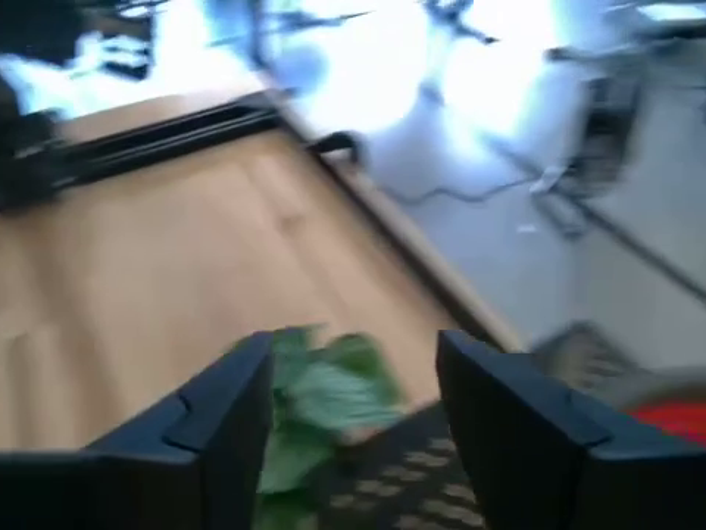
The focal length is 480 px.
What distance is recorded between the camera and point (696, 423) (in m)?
0.217

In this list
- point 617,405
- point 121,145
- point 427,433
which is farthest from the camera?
point 121,145

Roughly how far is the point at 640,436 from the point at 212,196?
1.974 ft

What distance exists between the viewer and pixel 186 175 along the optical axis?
2.093ft

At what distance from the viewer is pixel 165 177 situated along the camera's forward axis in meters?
0.636

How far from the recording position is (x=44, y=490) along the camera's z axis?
0.033 metres

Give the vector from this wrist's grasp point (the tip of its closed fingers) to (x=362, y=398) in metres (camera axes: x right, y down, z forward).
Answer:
(0.003, 0.061, 0.175)

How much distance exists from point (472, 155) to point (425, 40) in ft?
3.980

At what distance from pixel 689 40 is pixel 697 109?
0.758 metres

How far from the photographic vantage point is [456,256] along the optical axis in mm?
1749

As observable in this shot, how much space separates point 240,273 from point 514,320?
1.230 metres

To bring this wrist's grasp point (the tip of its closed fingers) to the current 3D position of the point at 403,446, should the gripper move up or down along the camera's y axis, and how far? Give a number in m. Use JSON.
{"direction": "down", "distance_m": 0.082}

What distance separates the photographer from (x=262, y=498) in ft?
0.839

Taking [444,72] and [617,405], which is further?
[444,72]

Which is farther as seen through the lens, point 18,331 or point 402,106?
point 402,106

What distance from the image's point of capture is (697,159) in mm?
2206

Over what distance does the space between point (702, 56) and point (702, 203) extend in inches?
55.05

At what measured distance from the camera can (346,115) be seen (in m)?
2.379

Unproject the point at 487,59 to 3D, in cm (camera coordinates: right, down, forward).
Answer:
(77.5, -119.2, 281.8)

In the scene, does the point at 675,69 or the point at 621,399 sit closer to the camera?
the point at 621,399

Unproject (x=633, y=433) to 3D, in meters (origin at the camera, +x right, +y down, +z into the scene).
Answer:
(0.036, 0.022, 0.063)

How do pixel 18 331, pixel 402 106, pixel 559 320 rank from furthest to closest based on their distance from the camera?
pixel 402 106
pixel 559 320
pixel 18 331

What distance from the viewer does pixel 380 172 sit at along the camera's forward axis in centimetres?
207.2

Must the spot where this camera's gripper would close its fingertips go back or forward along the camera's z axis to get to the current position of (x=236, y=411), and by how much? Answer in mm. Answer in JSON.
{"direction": "back", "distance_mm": 39}

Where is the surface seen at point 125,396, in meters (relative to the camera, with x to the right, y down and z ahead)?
(-0.208, 0.120, 0.420)

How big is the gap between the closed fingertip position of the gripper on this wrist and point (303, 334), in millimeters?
213

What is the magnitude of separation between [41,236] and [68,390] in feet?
0.758
